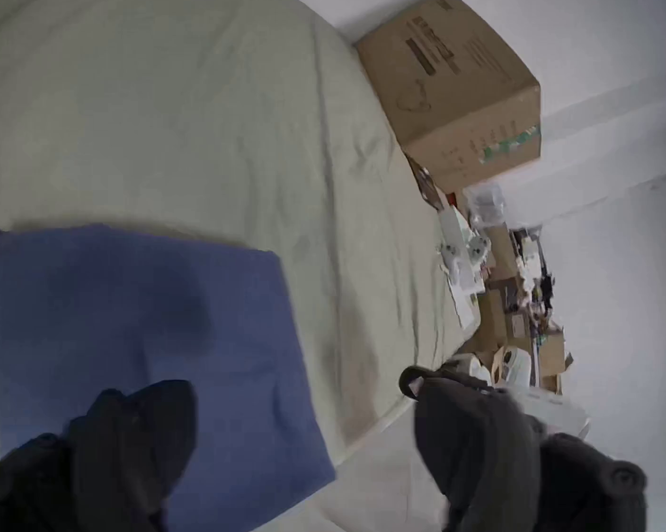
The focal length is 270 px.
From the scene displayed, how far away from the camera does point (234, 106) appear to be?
0.846ft

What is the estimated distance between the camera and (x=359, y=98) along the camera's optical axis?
0.611 m

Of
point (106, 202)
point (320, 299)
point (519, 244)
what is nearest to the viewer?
point (106, 202)

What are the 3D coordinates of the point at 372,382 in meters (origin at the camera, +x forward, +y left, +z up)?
(0.320, -0.053, -0.147)

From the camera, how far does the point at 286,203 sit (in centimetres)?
28.3

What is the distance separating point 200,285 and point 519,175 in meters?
2.271

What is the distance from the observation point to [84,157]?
0.125m

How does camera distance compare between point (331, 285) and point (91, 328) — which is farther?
point (331, 285)

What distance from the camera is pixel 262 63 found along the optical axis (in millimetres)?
327

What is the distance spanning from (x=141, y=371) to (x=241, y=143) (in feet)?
0.760

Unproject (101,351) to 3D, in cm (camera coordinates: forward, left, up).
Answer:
(11.3, 13.5, -5.1)

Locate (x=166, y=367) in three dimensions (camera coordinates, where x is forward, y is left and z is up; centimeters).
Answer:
(14.2, 10.5, -6.6)

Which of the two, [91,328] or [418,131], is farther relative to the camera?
[418,131]

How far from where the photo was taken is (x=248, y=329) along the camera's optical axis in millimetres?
198

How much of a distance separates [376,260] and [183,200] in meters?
0.290

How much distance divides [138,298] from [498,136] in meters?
1.014

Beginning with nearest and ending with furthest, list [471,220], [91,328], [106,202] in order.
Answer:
1. [91,328]
2. [106,202]
3. [471,220]

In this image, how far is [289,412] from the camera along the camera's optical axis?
200 mm

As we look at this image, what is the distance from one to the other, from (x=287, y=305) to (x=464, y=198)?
1264 millimetres

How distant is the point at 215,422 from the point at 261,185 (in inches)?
8.69

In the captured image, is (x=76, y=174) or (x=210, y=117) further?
(x=210, y=117)

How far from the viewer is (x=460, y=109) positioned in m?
0.656

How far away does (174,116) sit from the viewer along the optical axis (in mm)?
194
